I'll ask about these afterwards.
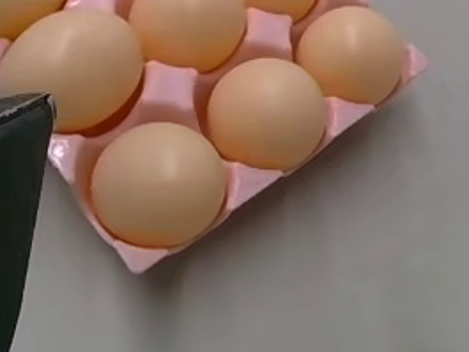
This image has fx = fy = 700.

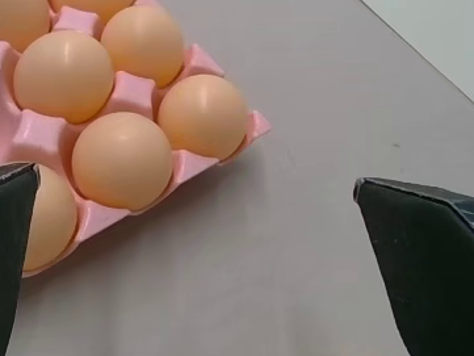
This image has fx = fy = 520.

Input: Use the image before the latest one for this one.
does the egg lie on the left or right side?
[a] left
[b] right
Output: [a]
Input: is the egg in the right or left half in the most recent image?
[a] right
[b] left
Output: [b]
